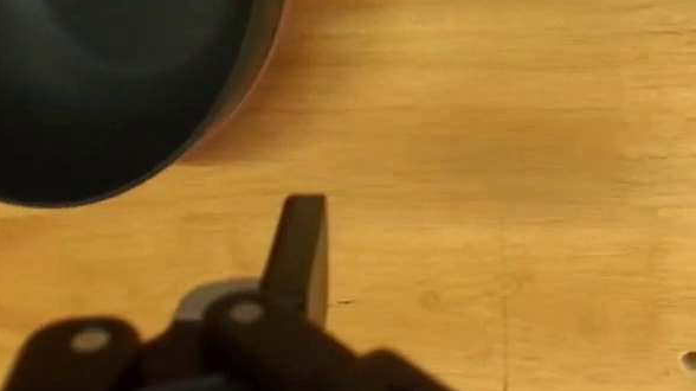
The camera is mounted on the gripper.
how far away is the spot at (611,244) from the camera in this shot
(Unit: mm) 359 millimetres
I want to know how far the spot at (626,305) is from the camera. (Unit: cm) 36.6 centimetres
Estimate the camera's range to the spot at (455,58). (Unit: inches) 13.6 inches
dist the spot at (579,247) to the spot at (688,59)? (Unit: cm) 8.9 centimetres
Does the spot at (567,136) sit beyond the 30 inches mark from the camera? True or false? false
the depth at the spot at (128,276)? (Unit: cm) 40.7 centimetres
